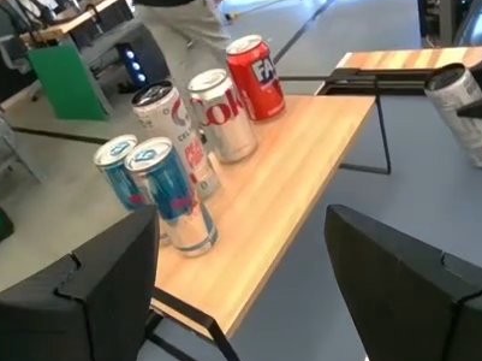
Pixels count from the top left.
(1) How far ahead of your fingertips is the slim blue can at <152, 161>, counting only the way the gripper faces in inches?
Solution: Around 8.7 in.
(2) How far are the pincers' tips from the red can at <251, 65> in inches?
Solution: Around 15.6 in.
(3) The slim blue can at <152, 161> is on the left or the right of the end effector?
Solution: Left.
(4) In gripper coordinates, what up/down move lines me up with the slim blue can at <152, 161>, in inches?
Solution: 2.7 in down.
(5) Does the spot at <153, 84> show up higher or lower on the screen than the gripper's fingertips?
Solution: Higher.
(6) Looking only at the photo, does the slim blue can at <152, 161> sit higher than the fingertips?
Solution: Yes.
